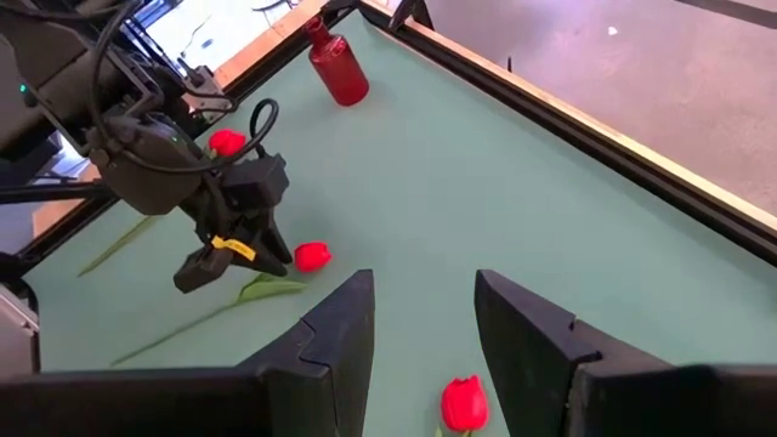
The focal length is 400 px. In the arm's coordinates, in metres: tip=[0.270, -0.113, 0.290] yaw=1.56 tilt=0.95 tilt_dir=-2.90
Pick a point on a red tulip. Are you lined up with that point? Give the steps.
Red tulip: pixel (465, 401)
Spot straight below the gripper: (519, 405)
Gap right in the image ~ -0.043 m
Gap up in the image ~ 0.003 m
Image right, in the arm's axes = (cos(yaw), sin(yaw)) = (cos(1.56), sin(1.56)) = (0.011, 1.000)
Image up, in the arm's axes = (-sin(yaw), cos(yaw)) = (-1.000, 0.011)
Move = gap right * image right + gap up * image up = -0.043 * (0.011, 1.000) + 0.003 * (-1.000, 0.011) = (-0.003, -0.043) m
Target = tip + move = (0.270, -0.113) + (-0.003, -0.043) = (0.267, -0.156) m
Length of the move = sqrt((-0.003)**2 + (-0.043)**2) = 0.043 m
Lined up (within 0.02 m)? 0.043 >= 0.02, so no
